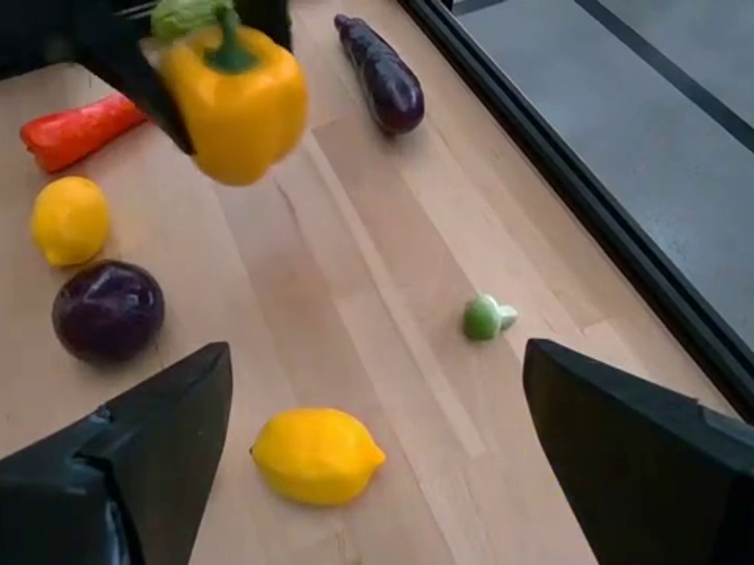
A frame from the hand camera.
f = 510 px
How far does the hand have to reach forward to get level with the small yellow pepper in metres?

~0.171 metres

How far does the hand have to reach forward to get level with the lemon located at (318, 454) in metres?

~0.120 metres

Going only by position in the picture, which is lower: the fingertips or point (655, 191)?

the fingertips

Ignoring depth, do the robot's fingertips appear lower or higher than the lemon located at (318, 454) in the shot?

higher

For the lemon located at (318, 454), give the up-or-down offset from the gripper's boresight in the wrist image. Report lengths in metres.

0.120 metres down

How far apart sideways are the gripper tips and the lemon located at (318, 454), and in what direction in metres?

0.013 metres to the left

